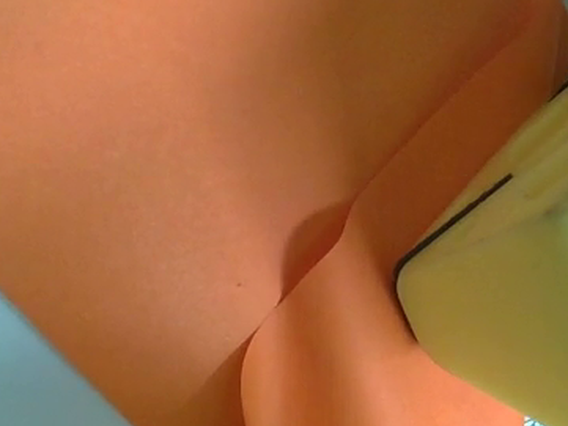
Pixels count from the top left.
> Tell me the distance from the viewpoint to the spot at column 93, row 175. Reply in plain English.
The camera is separated from the spot at column 93, row 175 by 3.2 in.
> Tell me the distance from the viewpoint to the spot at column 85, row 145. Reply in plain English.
The camera is separated from the spot at column 85, row 145 by 3.2 in.
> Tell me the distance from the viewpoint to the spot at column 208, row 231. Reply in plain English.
The camera is separated from the spot at column 208, row 231 by 3.4 in.
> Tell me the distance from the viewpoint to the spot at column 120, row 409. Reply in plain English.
The camera is separated from the spot at column 120, row 409 by 3.3 in.
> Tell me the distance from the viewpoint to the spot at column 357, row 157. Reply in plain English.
The camera is separated from the spot at column 357, row 157 by 3.7 in.
